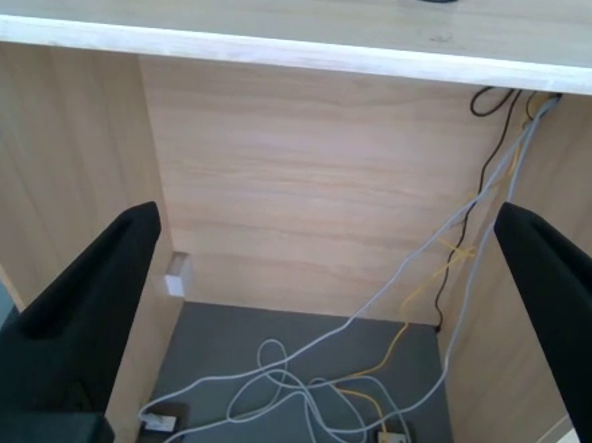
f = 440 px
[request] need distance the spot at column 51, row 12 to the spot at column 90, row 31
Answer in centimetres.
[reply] approx. 3.6 cm
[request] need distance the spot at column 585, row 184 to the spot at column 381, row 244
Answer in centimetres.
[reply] approx. 47.6 cm
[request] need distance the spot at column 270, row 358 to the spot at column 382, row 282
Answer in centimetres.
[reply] approx. 35.7 cm
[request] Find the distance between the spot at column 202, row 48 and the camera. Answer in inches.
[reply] approx. 10.9 in
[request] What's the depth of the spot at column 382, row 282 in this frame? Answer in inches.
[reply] approx. 45.4 in
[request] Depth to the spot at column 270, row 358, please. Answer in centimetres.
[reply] approx. 116.2 cm
